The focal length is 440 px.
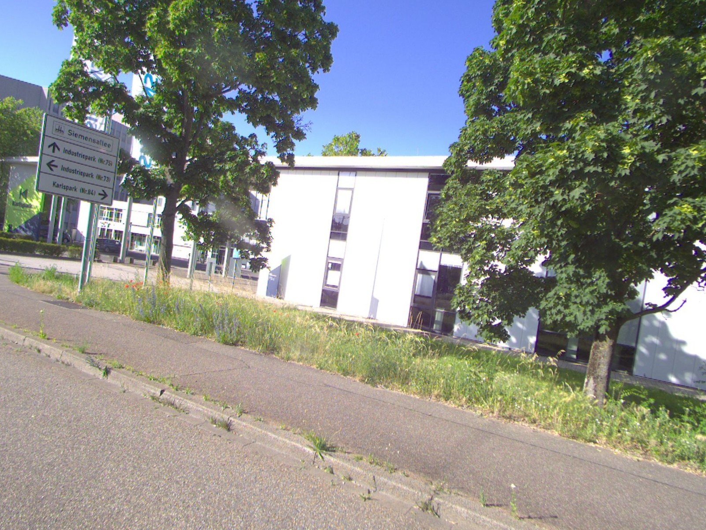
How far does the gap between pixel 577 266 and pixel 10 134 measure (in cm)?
5459

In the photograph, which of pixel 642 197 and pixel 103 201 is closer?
pixel 642 197

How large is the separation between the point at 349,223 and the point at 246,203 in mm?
13734

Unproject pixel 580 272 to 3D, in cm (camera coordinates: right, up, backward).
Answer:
(325, -11, -640)

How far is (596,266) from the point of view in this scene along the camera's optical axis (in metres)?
6.64

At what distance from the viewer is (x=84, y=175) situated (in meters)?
10.9

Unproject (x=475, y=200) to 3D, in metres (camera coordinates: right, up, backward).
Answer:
(2.70, 1.37, -9.80)

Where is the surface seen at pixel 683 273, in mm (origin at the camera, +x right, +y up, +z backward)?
(5707, -141, -7802)

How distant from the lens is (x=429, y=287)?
2181 cm

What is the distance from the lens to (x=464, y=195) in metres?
10.1

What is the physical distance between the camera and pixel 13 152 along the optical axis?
44063 mm

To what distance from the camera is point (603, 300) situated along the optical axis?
781cm

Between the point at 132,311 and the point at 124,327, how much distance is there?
1.54m

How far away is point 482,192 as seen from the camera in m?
10.0

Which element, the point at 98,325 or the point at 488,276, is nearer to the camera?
the point at 98,325

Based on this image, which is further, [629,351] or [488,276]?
[629,351]

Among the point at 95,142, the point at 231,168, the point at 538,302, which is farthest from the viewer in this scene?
the point at 231,168

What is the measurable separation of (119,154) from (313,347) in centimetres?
810

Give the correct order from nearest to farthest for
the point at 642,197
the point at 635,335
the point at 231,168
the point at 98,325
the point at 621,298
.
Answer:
the point at 642,197 < the point at 98,325 < the point at 621,298 < the point at 231,168 < the point at 635,335

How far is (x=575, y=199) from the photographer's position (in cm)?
512

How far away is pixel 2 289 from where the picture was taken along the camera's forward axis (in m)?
10.6

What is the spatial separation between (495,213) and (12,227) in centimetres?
5191

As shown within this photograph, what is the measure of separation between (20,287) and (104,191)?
377 cm
